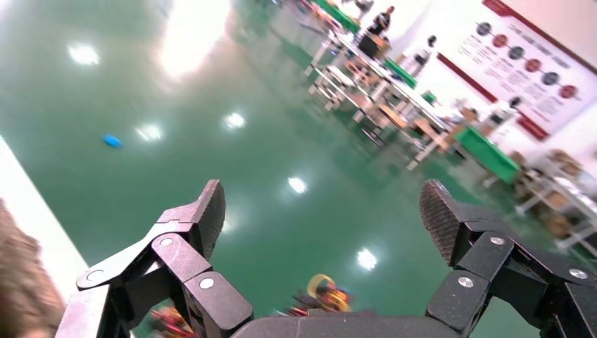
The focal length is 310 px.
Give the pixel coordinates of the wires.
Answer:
[319, 292]

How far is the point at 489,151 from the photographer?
513.0 centimetres
